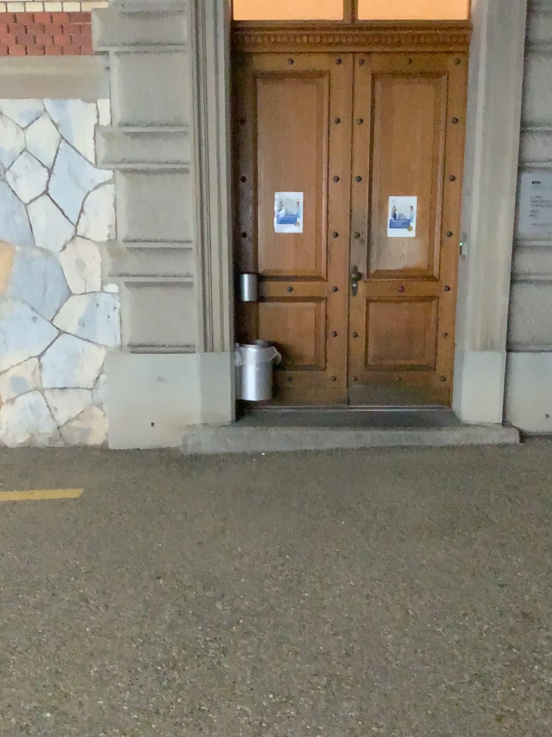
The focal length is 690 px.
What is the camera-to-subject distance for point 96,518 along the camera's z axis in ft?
12.8

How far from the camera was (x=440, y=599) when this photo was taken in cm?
296

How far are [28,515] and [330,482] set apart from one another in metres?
1.81

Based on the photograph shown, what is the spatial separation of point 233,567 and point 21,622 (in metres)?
0.96

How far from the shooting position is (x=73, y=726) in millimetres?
2285

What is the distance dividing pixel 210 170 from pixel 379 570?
2.91 meters

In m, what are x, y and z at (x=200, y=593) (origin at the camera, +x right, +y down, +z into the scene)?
(-0.34, 1.00, 3.09)

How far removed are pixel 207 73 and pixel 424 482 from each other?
3047 millimetres

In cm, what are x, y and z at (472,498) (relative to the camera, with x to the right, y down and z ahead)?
(114, 75, 399)

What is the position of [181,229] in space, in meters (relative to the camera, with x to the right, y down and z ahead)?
(-0.67, -0.98, 4.84)

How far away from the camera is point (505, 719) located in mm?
2249

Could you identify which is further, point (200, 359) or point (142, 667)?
point (200, 359)

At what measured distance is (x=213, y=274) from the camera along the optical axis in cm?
488

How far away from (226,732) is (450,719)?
0.73 m

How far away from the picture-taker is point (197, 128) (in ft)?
15.4

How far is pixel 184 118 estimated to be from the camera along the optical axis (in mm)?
4806

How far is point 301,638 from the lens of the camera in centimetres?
272

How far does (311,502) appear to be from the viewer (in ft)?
13.3

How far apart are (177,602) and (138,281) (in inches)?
104
